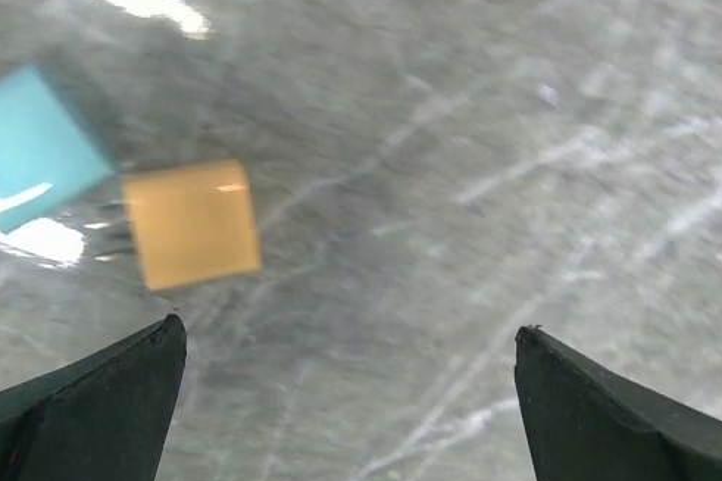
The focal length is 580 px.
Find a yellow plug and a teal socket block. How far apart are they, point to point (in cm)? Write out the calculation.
Yellow plug: pixel (190, 222), depth ≈ 20.7 cm
Teal socket block: pixel (8, 147), depth ≈ 17.9 cm
Difference in the image plane ≈ 5.3 cm
Depth difference = 20.7 - 17.9 = 2.8 cm
Distance = √(difference in the image plane² + depth difference²) = √(5.3² + 2.8²) = 6.0 cm
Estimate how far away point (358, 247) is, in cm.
26.4
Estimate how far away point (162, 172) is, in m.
0.206
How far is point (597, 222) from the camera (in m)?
0.310
